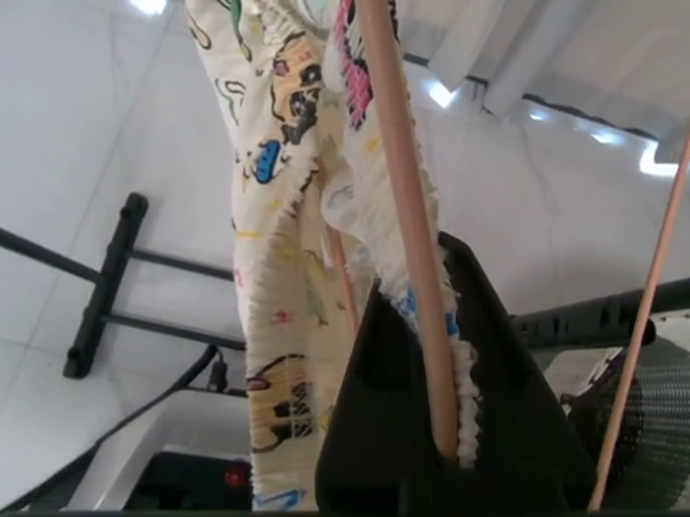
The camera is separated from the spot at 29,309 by 102.1 cm.
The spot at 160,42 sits 117.6 cm from the camera.
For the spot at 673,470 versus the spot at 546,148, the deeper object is the spot at 546,148.
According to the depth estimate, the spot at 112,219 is 107.7 cm from the camera.
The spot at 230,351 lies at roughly 102.8 cm from the camera.
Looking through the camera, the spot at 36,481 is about 95.2 cm away.
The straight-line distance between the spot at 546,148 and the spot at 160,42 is 101.2 cm.
